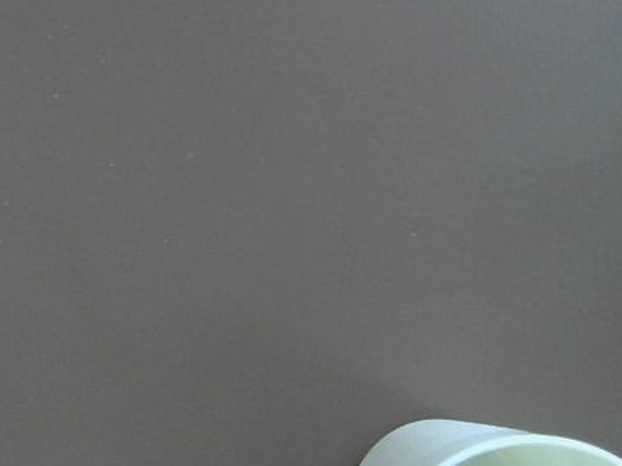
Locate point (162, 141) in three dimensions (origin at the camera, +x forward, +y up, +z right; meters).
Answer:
(0.211, 0.027, -0.044)

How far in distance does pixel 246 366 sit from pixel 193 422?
0.02 metres

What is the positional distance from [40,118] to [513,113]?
0.14 m

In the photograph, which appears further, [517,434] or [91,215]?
[91,215]

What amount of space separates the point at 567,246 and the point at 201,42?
0.12 meters

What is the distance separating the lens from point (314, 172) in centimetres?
21.4

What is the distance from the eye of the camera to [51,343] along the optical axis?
205 millimetres

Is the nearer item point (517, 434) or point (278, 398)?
point (517, 434)

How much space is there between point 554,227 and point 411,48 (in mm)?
69

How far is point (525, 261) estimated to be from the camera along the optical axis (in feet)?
0.71

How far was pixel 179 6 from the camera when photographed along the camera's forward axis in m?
0.21

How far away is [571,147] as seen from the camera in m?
0.22

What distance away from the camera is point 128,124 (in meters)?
0.21

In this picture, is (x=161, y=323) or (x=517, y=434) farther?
(x=161, y=323)

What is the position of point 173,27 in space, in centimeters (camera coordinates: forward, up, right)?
(21.3, 6.2, -4.1)

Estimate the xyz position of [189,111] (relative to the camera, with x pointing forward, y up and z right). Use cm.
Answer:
(21.2, 3.6, -3.6)

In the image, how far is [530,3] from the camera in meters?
0.22

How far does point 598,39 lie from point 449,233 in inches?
2.96

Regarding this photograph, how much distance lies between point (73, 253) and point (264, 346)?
6.2cm

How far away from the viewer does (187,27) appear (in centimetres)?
21.3

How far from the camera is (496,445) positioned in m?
0.17
